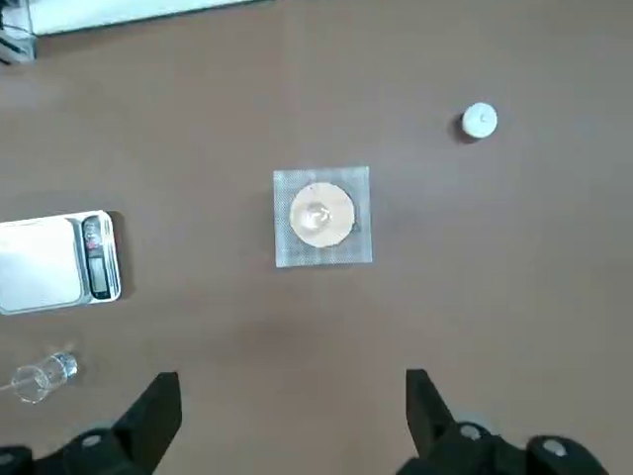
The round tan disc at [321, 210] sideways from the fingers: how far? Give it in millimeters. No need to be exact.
right by 13

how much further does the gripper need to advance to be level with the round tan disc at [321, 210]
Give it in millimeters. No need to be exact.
348

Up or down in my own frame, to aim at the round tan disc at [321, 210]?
up

